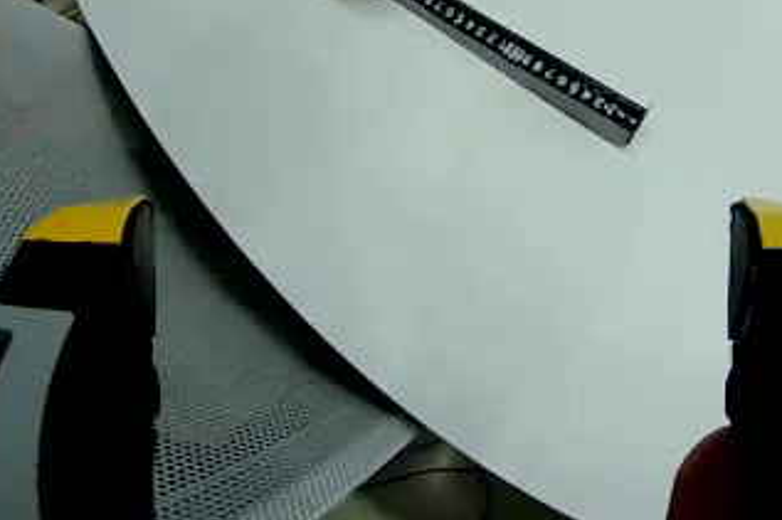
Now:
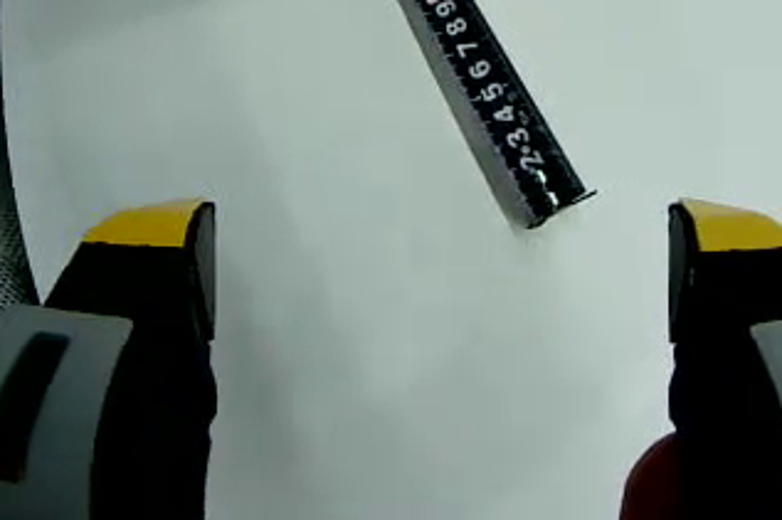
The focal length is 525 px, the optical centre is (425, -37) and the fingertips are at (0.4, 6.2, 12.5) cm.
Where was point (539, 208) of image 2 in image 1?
[629, 128]
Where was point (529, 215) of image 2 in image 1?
[625, 135]
